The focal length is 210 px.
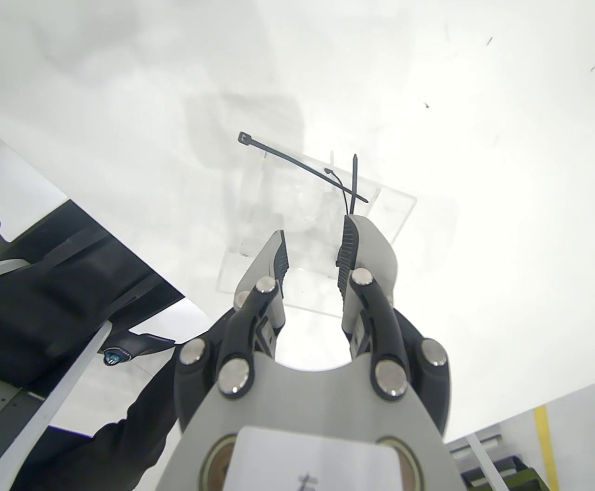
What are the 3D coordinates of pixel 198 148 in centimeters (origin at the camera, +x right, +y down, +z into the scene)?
(-7.6, -5.3, 13.4)

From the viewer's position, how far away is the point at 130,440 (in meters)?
0.556

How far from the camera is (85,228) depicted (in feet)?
1.465

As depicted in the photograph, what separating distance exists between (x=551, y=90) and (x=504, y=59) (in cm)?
4.3

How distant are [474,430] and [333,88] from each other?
46.4 cm

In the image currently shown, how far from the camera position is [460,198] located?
161 mm

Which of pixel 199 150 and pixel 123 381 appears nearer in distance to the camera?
pixel 199 150

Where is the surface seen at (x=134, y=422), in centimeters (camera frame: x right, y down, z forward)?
(-51.5, 54.9, 58.6)

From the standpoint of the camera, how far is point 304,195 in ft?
0.496

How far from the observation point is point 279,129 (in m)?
0.134

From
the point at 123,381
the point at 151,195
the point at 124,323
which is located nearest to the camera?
the point at 151,195

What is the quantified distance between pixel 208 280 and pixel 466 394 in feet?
1.105

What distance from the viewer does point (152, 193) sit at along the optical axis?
143 mm

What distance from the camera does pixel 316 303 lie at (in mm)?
191

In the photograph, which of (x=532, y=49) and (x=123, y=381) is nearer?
(x=532, y=49)

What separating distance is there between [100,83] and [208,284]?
0.146 meters

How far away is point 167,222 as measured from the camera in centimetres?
15.2
